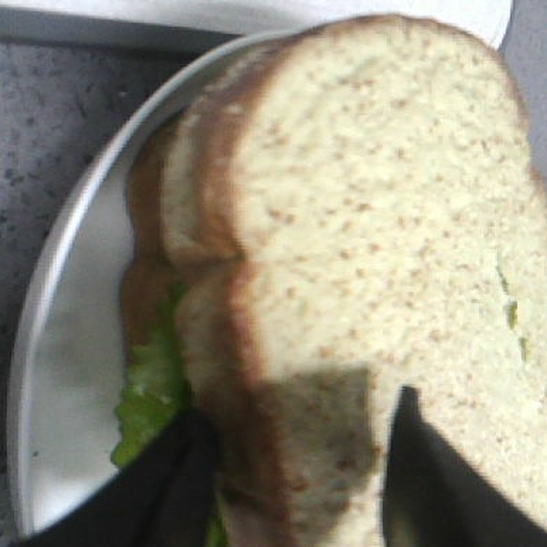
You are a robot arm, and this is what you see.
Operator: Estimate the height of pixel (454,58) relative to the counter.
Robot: 64 mm.
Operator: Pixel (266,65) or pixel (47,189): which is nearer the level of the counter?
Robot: Pixel (47,189).
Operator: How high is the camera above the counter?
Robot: 135 mm.
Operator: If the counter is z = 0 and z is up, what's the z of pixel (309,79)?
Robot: 57 mm.
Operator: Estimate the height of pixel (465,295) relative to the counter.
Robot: 67 mm.
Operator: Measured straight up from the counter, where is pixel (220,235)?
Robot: 53 mm.
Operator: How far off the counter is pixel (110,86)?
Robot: 0 mm.
